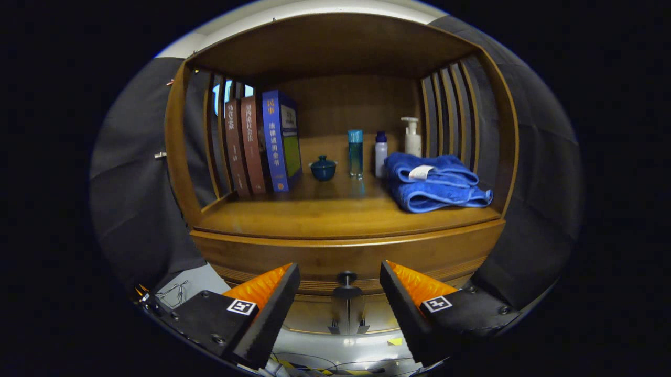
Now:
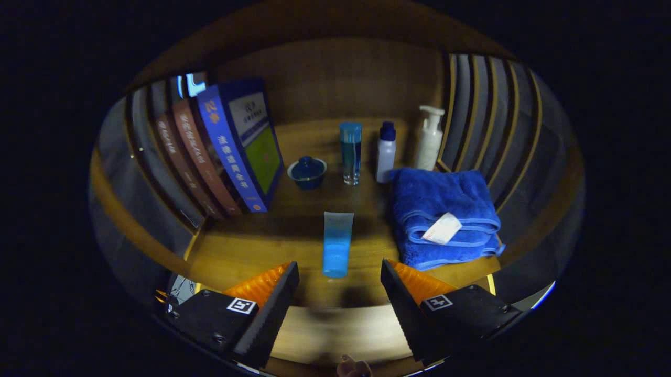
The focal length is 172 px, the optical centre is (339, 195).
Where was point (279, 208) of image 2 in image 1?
[298, 188]
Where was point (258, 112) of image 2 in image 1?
[292, 122]
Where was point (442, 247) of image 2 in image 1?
[429, 184]
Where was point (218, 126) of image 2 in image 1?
[272, 116]
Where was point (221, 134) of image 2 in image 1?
[272, 122]
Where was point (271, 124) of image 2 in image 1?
[298, 136]
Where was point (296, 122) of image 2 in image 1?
[316, 136]
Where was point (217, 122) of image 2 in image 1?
[271, 113]
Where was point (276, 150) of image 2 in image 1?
[299, 156]
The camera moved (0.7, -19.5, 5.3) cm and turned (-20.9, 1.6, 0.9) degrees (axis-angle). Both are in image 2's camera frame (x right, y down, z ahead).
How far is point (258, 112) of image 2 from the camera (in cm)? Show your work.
Match in image 1: (292, 122)
Lens distortion: too large to triangulate
Depth by eye ≈ 27.5 cm
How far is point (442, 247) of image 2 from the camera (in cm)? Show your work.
Match in image 1: (429, 184)
Lens distortion: too large to triangulate
Depth by eye ≈ 18.8 cm
